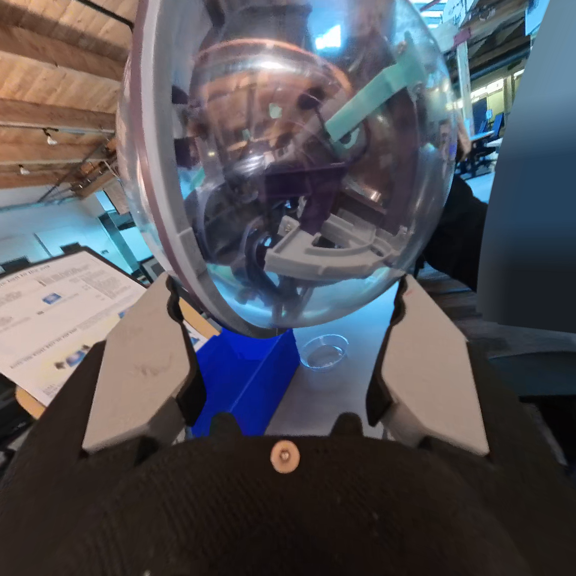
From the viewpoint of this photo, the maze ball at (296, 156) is 8.6 cm away.
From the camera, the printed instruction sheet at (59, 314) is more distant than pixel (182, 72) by 41.7 cm.
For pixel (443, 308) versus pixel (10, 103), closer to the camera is pixel (443, 308).
